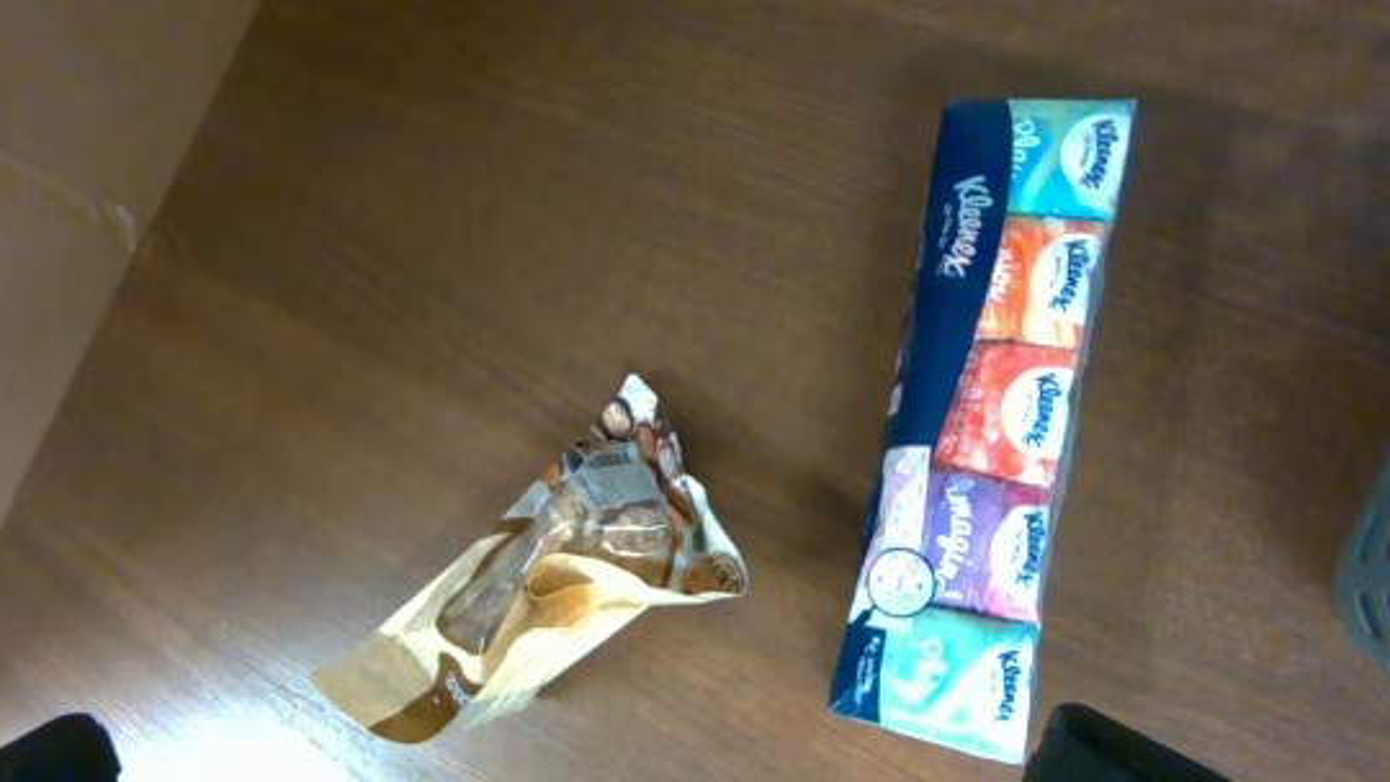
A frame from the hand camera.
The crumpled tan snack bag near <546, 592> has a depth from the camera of 40 cm.
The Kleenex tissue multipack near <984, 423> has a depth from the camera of 33 cm.
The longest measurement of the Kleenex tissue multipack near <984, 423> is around 26 cm.
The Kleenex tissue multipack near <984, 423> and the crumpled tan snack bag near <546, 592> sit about 20 cm from each other.
